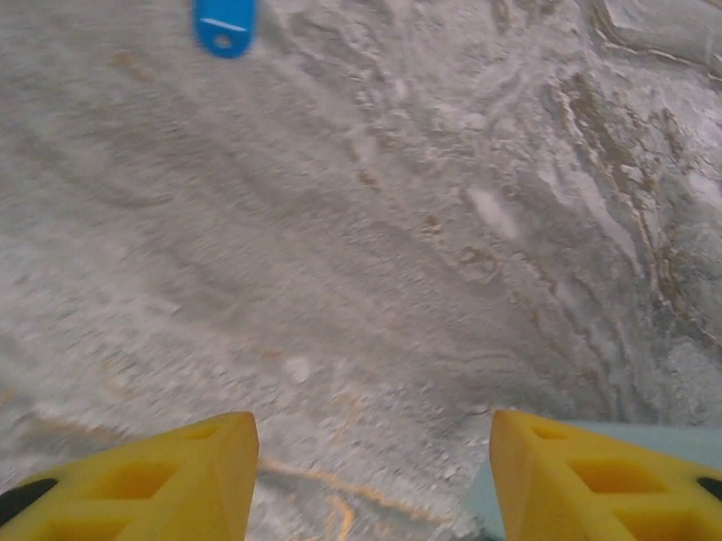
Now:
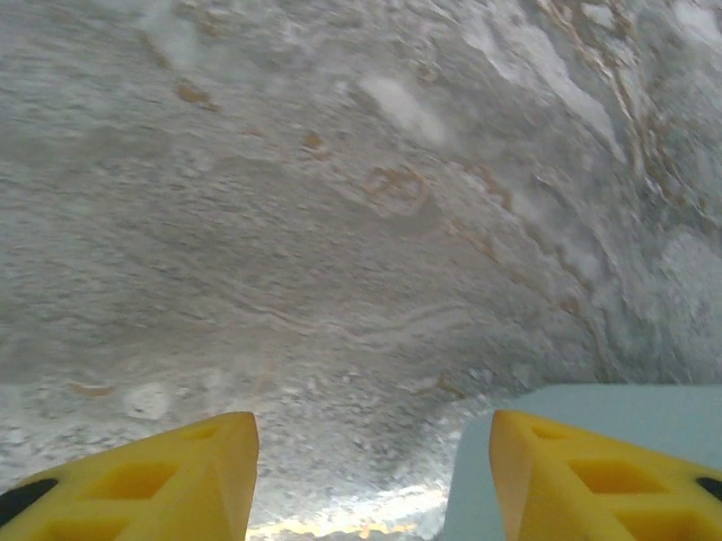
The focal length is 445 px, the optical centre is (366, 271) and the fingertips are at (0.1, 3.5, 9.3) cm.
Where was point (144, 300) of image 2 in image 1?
[311, 301]
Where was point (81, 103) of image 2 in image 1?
[306, 173]
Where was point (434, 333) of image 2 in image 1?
[489, 371]
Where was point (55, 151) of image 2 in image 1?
[285, 198]
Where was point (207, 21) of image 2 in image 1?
[384, 139]
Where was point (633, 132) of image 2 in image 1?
[651, 257]
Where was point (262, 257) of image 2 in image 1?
[387, 289]
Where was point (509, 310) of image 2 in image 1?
[545, 369]
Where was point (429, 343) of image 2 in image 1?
[484, 378]
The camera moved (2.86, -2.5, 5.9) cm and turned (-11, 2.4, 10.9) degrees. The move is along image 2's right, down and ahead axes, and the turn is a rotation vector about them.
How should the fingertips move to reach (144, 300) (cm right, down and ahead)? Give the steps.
Same point in image 1: (311, 301)
Lens distortion: small
Without the rotation = (311, 301) rotated by (11, -2.4, -10.9) degrees = (290, 227)
Shift in x = 290 - 144 = 146 px
Pixels from centre = 290 - 366 = -76 px
Depth = (focal length · move right - pixels from centre · move ahead) / shift = (445 · 2.86 - (-76) · 5.9) / 146 = (1272.7 - (-448.4)) / 146 = 1721.1 / 146 = 11.8 cm
Right of the camera = (x - centre x) · depth / focal length = (144 - 366) · 11.8 / 445 = -5.9 cm
Down from the camera = (y - centre y) · depth / focal length = (300 - 271) · 11.8 / 445 = 0.8 cm
From the fingertips = (right, down, depth) - fingertips = (-5.9, 0.8, 11.8) - (0.1, 3.5, 9.3) = (-6.0, -2.7, 2.5) cm
Between the fingers? no
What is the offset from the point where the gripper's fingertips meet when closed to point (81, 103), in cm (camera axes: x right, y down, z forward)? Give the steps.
Same point in image 1: (306, 173)
Lens distortion: small
Without the rotation = (306, 173) rotated by (11, -2.4, -10.9) degrees = (255, 94)
Shift in x = 255 - 81 = 174 px
Pixels from centre = 255 - 366 = -111 px
Depth = (focal length · move right - pixels from centre · move ahead) / shift = (445 · 2.86 - (-111) · 5.9) / 174 = (1272.7 - (-654.9)) / 174 = 1927.6 / 174 = 11.1 cm
Right of the camera ≈ -7.3 cm
Down from the camera ≈ -4.2 cm
From the fingertips = (right, down, depth) - fingertips = (-7.3, -4.2, 11.1) - (0.1, 3.5, 9.3) = (-7.4, -7.7, 1.8) cm
Between the fingers? no
